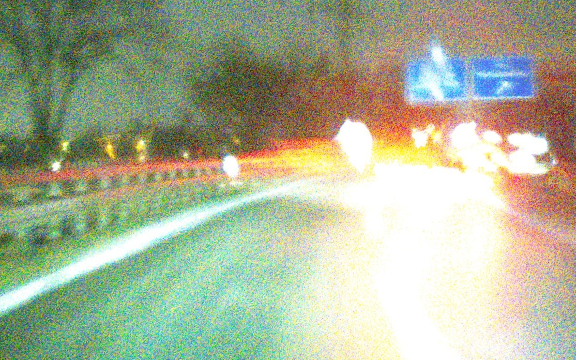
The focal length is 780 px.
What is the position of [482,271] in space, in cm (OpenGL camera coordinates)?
(257, -115, -1026)

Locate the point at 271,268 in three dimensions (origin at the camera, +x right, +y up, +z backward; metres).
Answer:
(-0.21, -1.06, -9.89)

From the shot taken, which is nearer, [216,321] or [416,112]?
[216,321]

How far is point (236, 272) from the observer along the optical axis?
394 inches

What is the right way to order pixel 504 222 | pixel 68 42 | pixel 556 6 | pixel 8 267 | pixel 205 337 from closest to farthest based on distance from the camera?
pixel 205 337
pixel 8 267
pixel 504 222
pixel 68 42
pixel 556 6

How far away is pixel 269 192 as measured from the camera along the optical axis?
27.5 meters

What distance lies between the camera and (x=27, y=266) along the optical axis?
9.48m

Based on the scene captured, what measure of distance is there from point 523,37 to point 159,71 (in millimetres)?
40193

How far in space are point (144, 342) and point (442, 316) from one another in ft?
9.25

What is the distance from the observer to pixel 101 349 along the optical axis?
6.04 m

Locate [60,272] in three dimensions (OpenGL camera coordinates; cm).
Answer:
(-274, -106, -958)

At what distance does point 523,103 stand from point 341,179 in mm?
15116

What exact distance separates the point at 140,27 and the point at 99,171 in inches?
408

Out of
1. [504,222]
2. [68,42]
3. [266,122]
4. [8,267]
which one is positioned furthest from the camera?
[266,122]

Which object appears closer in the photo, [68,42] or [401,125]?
[68,42]

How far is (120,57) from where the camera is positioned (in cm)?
2524

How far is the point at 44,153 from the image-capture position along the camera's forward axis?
24.5 metres

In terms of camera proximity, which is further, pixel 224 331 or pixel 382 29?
pixel 382 29

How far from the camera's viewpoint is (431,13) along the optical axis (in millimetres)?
59394

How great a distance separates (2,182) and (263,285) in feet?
12.7

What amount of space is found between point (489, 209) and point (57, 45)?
45.9 feet

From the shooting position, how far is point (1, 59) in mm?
22051

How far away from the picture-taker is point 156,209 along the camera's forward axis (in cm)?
1857
